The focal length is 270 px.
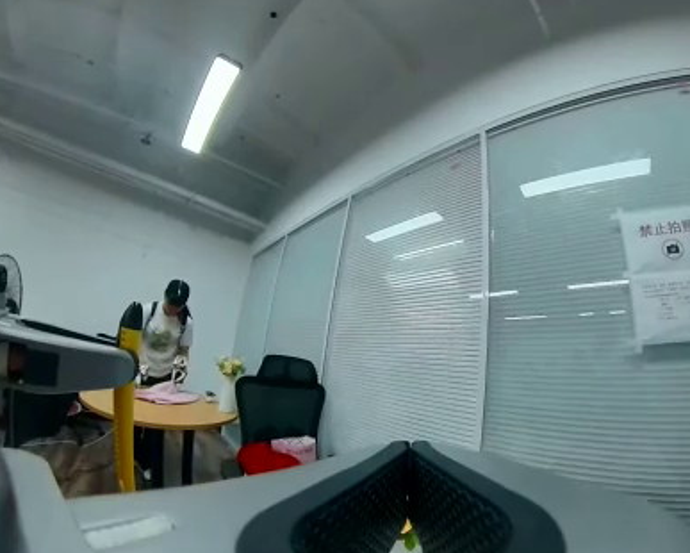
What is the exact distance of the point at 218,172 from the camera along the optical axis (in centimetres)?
340.9

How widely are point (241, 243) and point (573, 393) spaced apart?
377.7 centimetres

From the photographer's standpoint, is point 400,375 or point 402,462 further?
point 400,375

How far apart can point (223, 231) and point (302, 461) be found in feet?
10.202

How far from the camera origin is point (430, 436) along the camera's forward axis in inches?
36.38

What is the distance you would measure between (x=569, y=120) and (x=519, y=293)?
836 millimetres

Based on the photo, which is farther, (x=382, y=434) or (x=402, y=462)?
(x=382, y=434)

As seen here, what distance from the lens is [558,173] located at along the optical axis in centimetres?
83.0

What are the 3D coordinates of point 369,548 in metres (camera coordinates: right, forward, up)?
(0.002, 0.067, -0.093)

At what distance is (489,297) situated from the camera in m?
0.923

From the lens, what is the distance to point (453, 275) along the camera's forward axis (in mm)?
1088

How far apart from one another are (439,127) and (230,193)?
2.952 meters

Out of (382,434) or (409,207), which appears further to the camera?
(409,207)

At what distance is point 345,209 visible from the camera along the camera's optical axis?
201.6 cm

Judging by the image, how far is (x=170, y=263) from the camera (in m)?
3.117

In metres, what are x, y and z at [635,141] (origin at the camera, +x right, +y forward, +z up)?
(1.021, 0.595, 0.564)

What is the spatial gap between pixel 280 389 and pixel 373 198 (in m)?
1.294

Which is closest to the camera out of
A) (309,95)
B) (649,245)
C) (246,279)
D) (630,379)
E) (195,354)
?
(630,379)

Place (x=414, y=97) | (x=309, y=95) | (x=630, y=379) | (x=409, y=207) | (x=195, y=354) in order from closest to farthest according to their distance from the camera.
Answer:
(x=630, y=379) < (x=409, y=207) < (x=414, y=97) < (x=309, y=95) < (x=195, y=354)

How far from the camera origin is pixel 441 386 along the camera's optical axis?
964 millimetres

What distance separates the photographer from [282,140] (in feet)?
10.131

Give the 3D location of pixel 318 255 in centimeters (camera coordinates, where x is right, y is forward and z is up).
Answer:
(-20.5, 211.2, 15.6)

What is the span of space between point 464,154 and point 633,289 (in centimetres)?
104.9
